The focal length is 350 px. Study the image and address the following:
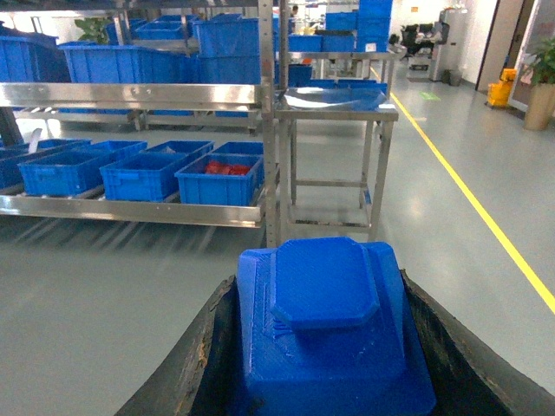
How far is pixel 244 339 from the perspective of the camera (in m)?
0.073

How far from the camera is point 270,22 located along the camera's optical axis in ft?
4.382

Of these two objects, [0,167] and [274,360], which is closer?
[274,360]

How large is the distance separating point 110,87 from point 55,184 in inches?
26.89

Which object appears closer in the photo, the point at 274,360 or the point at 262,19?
the point at 274,360

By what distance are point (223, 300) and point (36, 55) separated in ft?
6.153

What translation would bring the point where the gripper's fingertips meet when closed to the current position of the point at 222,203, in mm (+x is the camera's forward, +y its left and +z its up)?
(1556, 309, 83)

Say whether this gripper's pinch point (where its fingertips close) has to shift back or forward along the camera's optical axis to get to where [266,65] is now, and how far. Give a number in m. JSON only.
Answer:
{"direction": "forward", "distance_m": 1.338}

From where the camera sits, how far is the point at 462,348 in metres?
0.066

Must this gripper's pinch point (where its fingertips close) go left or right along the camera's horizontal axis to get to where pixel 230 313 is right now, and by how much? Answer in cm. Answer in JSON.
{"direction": "left", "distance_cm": 2.1}

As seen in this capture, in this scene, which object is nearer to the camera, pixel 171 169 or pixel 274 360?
pixel 274 360

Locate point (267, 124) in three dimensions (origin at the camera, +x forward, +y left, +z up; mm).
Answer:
(1555, 82, 407)

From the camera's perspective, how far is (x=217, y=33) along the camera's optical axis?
5.734 feet

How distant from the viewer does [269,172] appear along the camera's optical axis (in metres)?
1.675

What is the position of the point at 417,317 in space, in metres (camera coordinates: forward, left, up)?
(0.074, -0.028, -0.022)

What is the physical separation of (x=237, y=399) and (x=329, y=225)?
179.5 cm

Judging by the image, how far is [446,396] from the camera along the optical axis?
0.220 ft

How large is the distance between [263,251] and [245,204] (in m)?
1.570

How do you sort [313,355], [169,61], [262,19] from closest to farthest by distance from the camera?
1. [313,355]
2. [262,19]
3. [169,61]

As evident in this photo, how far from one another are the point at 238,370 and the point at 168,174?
1.814 m

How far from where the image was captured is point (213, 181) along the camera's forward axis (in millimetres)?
1615

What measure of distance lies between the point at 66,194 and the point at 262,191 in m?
1.001

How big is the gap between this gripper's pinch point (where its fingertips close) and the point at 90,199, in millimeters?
1880

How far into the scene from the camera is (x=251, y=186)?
1.691 m

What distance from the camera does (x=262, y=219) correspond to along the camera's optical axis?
5.552ft

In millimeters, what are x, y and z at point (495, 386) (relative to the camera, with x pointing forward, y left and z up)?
(61, -37, -30)

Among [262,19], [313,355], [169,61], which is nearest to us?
[313,355]
